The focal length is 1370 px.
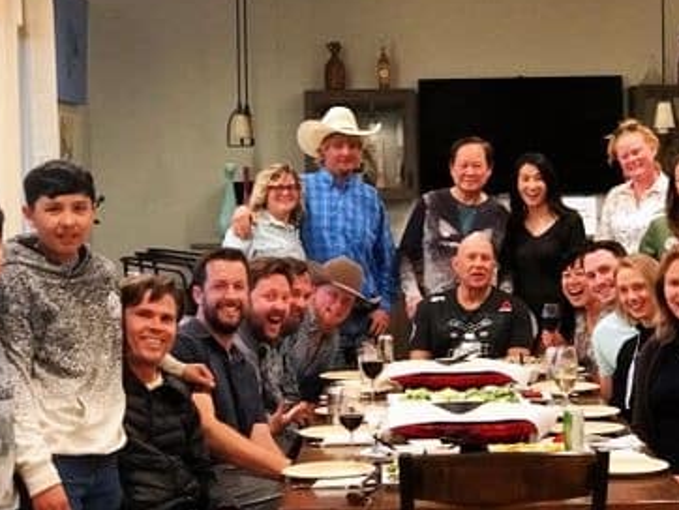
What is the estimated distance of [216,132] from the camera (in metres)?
9.35

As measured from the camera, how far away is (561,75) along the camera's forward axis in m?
9.15

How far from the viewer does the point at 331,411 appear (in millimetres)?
3652

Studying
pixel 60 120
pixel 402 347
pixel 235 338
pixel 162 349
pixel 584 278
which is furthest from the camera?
pixel 60 120

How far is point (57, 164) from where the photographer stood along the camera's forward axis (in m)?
2.93

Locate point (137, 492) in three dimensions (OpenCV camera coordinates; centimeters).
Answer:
(-45, 53, 313)

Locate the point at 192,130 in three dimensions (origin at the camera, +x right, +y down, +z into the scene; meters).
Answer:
(-0.99, -0.84, 9.34)

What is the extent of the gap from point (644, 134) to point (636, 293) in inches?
57.6

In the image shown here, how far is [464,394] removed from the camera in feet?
12.4

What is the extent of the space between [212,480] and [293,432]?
2.63 ft

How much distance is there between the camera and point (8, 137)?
6.14 m

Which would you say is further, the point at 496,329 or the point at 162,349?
the point at 496,329

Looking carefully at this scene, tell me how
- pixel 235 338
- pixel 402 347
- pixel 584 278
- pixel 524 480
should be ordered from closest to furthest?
pixel 524 480
pixel 235 338
pixel 584 278
pixel 402 347

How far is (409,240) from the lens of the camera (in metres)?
5.54

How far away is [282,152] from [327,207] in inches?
146

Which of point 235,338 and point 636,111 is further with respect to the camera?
point 636,111

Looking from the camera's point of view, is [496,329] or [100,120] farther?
[100,120]

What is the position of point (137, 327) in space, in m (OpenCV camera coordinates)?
(-0.45, 0.16, 3.10)

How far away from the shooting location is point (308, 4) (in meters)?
9.28

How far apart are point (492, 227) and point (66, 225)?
2.76m

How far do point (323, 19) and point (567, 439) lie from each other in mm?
6529

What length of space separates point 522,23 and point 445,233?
416 centimetres

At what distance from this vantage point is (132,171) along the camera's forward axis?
936cm
